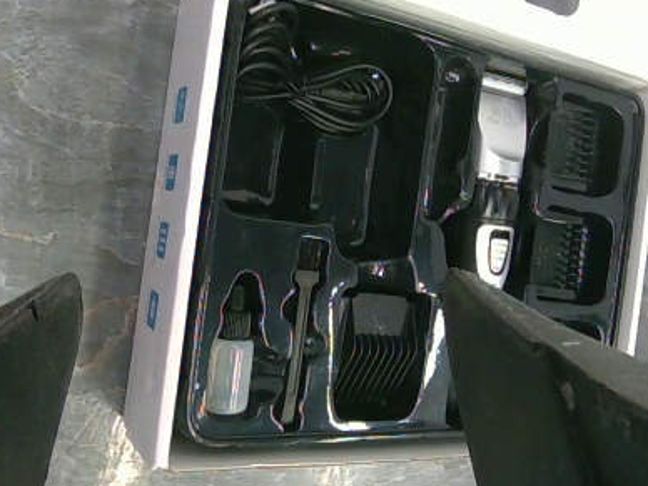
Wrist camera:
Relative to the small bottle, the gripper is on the right.
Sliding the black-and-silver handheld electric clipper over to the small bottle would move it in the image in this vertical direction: down.
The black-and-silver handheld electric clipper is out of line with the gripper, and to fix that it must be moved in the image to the left.
